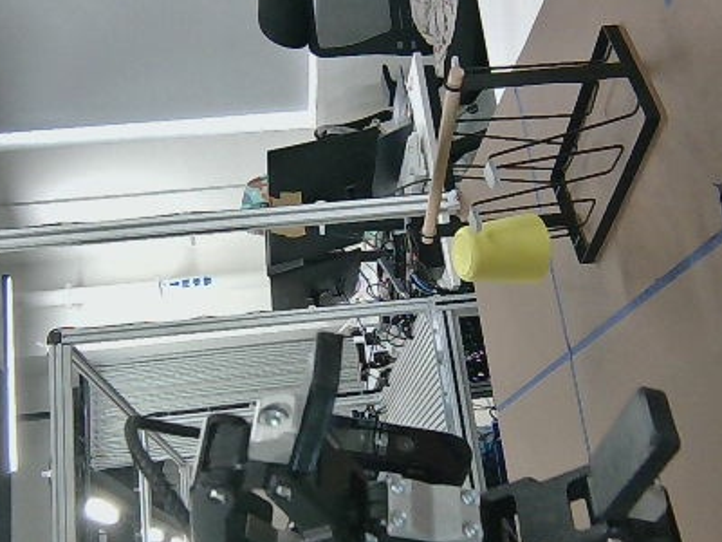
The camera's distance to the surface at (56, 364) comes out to 197.2 centimetres.
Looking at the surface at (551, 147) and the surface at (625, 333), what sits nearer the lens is the surface at (625, 333).
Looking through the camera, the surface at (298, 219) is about 146.4 centimetres away.
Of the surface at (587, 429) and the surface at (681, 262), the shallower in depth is the surface at (681, 262).
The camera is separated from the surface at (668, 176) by 74.7 centimetres.
